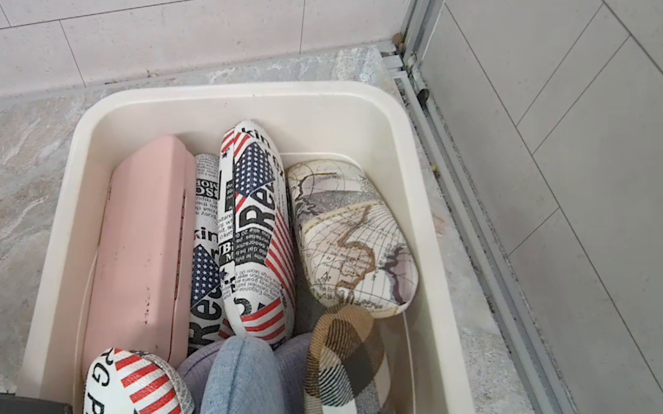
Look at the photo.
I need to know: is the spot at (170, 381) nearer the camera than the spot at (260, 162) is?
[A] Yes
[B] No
[A] Yes
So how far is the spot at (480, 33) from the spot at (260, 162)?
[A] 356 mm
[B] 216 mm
[A] 356 mm
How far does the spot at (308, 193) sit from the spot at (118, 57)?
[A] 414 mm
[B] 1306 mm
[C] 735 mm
[A] 414 mm
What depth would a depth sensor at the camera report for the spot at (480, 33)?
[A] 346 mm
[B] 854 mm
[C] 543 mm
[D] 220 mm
[C] 543 mm
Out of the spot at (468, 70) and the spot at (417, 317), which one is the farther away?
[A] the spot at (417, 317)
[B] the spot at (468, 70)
[B] the spot at (468, 70)
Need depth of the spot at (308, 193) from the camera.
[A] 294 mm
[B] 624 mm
[A] 294 mm
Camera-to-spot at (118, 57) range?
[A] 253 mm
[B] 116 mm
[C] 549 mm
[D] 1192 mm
[C] 549 mm
